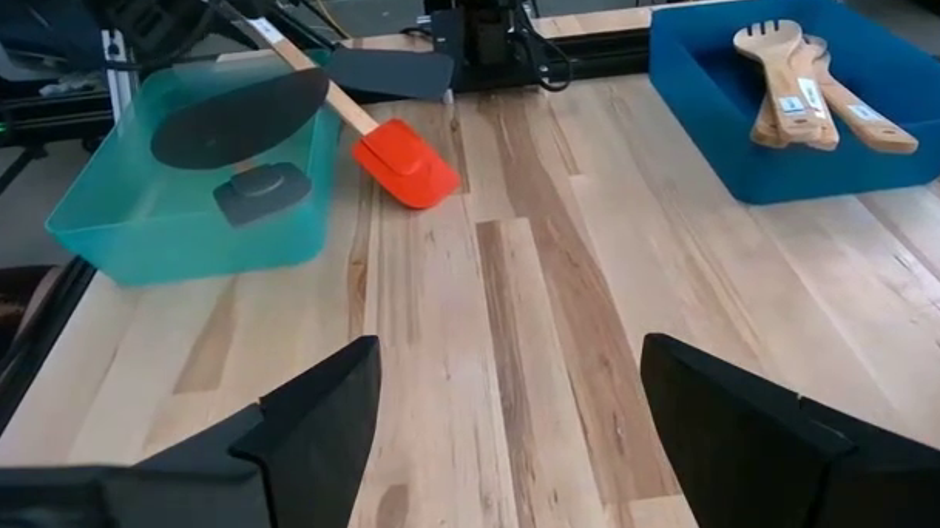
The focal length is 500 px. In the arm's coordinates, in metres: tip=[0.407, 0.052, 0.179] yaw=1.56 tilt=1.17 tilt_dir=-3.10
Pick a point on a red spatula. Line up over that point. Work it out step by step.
Red spatula: at (395, 156)
Going straight down, the gripper lands: below the picture
Error right in the picture ≈ -0.092 m
Error up in the picture ≈ 0.306 m
Picture right, in the arm's axes = (cos(yaw), sin(yaw)) = (cos(1.56), sin(1.56)) = (0.011, 1.000)
Picture up, in the arm's axes = (-sin(yaw), cos(yaw)) = (-1.000, 0.011)
Move = error right × picture right + error up × picture up = -0.092 × (0.011, 1.000) + 0.306 × (-1.000, 0.011) = (-0.307, -0.089) m
New position = tip + move = (0.407, 0.052) + (-0.307, -0.089) = (0.100, -0.037) m
Length of the move = √((-0.307)² + (-0.089)²) = 0.320 m
Already lined up (within 0.02 m)? 0.320 ≥ 0.02, so no
